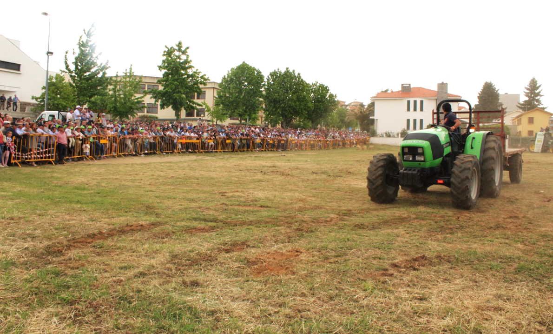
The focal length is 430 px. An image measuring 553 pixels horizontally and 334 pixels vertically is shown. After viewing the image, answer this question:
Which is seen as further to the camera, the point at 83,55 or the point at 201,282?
the point at 83,55

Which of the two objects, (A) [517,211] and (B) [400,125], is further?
(B) [400,125]

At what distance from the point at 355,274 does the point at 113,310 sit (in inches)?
93.0

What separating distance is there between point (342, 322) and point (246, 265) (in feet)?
5.15

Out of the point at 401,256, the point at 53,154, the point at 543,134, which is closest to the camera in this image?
the point at 401,256

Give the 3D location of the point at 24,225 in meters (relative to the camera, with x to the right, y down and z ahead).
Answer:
(-3.61, 0.83, 6.18)

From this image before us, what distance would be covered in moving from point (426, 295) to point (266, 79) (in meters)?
58.1

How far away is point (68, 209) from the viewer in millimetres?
7484

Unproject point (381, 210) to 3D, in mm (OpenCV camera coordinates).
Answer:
(2012, 825, 8297)

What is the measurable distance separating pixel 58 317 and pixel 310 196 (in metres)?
6.99

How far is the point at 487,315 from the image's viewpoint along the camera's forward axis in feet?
11.7

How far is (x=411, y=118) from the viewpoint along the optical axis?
235 feet

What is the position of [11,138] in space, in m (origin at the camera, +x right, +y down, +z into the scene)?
(-8.54, -0.91, 13.94)

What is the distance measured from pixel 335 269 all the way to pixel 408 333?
1.42m

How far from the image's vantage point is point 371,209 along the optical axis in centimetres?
834

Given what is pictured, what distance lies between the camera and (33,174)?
1235cm

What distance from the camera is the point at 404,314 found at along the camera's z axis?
357 cm

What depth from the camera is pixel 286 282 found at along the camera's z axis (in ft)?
13.9

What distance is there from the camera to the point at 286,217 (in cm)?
730

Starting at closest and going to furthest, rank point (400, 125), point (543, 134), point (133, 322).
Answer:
point (133, 322) < point (543, 134) < point (400, 125)

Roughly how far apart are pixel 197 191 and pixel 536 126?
3003 inches

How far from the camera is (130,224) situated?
21.3ft

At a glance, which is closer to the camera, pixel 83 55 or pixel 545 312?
pixel 545 312
